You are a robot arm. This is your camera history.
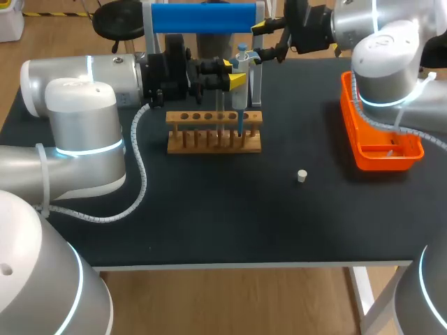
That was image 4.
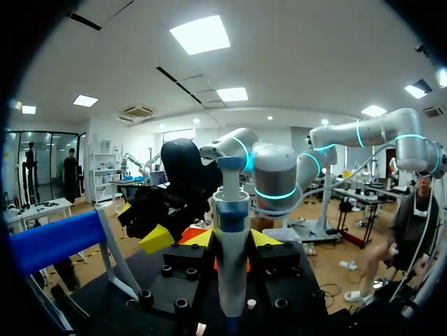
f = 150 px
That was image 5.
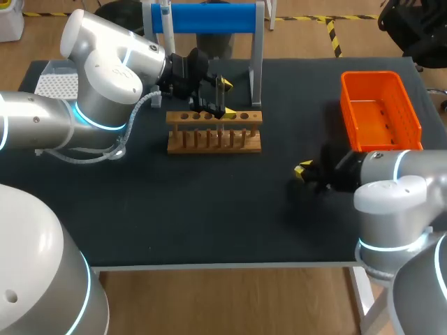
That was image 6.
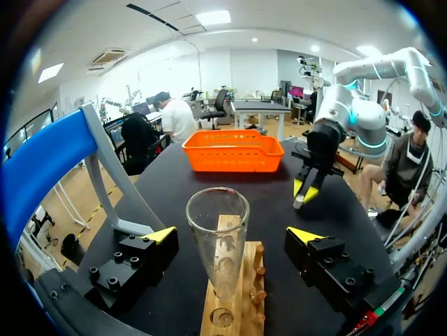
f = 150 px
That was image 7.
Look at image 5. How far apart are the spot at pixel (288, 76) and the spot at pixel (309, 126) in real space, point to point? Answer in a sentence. The segment joining the spot at pixel (288, 76) and the spot at pixel (309, 126) has a length of 3.22m.
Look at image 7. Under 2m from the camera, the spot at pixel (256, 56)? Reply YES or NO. NO
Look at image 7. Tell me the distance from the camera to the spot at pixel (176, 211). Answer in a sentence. The photo places the spot at pixel (176, 211) at a depth of 0.32m.
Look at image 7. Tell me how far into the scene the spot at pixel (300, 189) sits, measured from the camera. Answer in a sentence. The depth at the spot at pixel (300, 189) is 0.30m.
